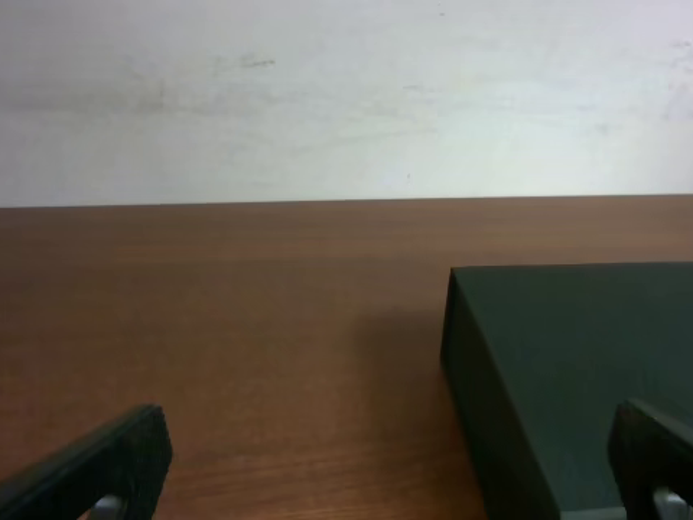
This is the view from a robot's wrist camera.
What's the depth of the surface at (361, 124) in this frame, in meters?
Looks like 0.581 meters.
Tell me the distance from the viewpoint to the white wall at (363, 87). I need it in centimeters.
The camera is 56.0 centimeters from the white wall at (363, 87).
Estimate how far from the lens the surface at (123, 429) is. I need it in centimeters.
The surface at (123, 429) sits about 8.4 centimeters away.
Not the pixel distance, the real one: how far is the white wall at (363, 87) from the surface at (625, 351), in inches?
16.9 inches or so.
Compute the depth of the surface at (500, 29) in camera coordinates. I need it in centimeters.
That's 53.6 centimeters.
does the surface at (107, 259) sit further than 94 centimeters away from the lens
No
